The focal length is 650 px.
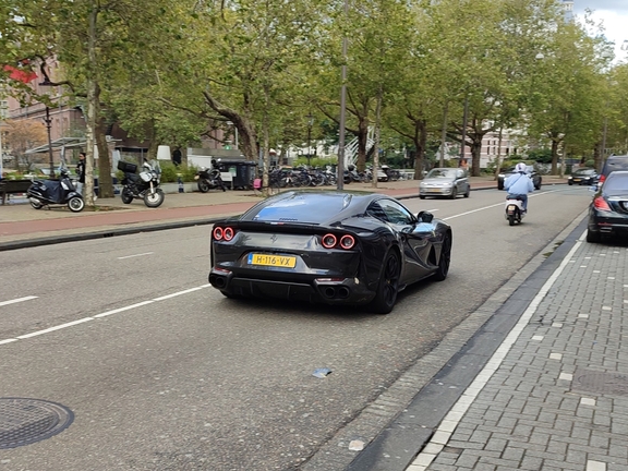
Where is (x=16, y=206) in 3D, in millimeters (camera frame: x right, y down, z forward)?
(-10018, -974, 21998)

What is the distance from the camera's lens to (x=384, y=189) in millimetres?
38535

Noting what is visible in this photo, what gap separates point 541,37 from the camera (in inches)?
2043

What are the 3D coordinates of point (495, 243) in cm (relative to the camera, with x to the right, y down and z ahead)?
(391, 18, 1388)

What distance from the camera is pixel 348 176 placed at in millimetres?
44782

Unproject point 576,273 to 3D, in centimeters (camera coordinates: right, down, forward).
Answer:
(402, 58, 988)

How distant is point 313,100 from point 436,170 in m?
10.8

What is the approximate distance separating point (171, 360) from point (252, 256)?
5.83 ft

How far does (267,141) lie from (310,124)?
22387mm

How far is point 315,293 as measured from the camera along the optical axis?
6606 mm

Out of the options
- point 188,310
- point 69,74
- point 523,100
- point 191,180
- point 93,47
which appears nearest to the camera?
point 188,310

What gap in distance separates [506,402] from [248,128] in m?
29.2

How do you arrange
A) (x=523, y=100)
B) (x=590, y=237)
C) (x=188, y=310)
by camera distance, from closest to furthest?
(x=188, y=310), (x=590, y=237), (x=523, y=100)

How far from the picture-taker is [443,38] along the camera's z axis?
40.5 m

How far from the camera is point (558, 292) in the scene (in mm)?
8273

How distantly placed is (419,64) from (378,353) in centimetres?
3293

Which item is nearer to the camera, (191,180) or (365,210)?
(365,210)

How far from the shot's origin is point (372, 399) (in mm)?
4588

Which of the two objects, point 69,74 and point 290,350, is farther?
point 69,74

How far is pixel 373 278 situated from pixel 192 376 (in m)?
2.50

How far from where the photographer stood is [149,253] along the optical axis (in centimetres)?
1201

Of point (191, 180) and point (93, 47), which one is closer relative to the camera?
point (93, 47)

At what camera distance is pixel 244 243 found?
22.7ft
